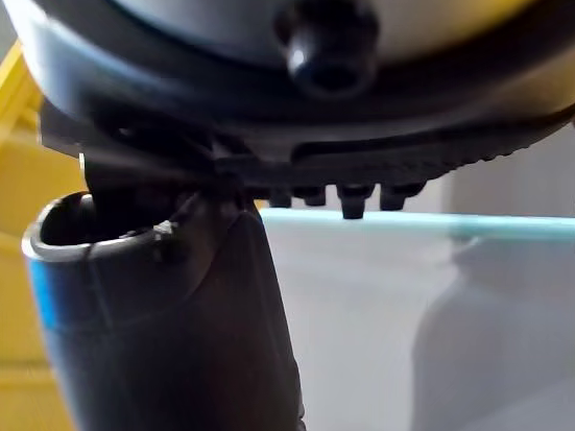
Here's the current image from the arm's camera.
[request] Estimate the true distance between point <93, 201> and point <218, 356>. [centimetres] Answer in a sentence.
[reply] The distance from point <93, 201> to point <218, 356> is 4.3 centimetres.
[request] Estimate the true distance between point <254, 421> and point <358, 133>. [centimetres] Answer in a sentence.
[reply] The distance from point <254, 421> to point <358, 133> is 6.6 centimetres.
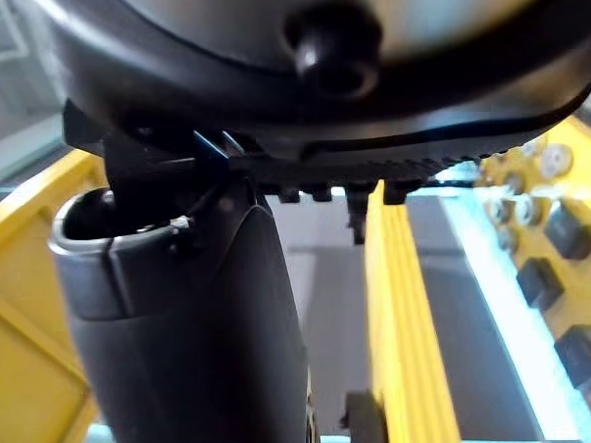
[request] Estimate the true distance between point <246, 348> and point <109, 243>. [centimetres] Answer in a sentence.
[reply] The distance from point <246, 348> to point <109, 243> is 3.4 centimetres.
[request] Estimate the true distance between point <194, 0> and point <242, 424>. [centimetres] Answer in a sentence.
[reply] The distance from point <194, 0> to point <242, 424> is 8.3 centimetres.
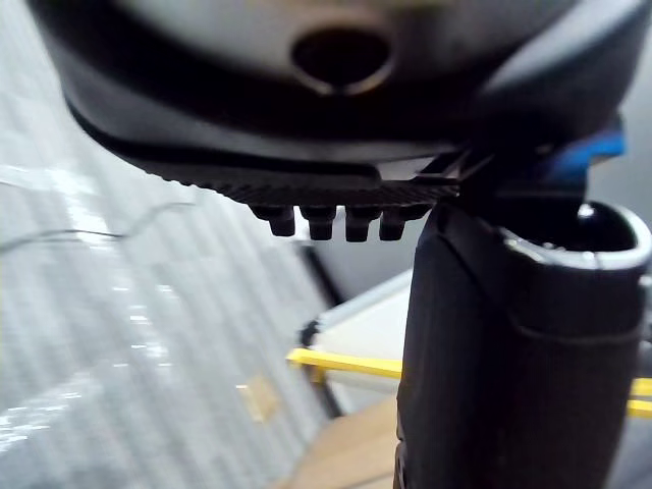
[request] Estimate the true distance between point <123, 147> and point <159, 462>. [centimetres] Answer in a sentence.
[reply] The distance from point <123, 147> to point <159, 462> is 77.1 centimetres.
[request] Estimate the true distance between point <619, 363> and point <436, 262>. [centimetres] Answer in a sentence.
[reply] The distance from point <619, 363> to point <436, 262> is 3.3 centimetres.
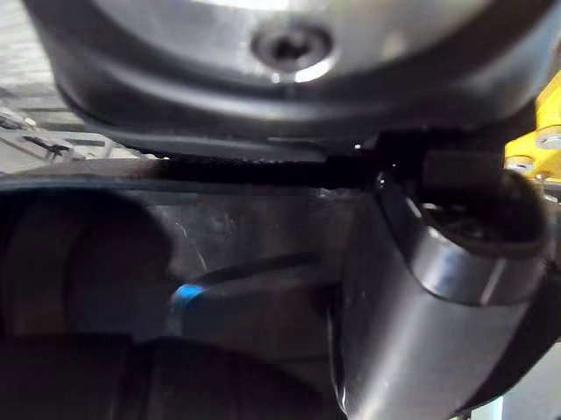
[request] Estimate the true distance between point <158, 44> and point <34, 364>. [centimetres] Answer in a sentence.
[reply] The distance from point <158, 44> to point <34, 364> is 7.6 centimetres.
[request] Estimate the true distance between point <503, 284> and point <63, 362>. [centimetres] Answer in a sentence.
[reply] The distance from point <503, 284> to point <63, 362> is 9.5 centimetres.
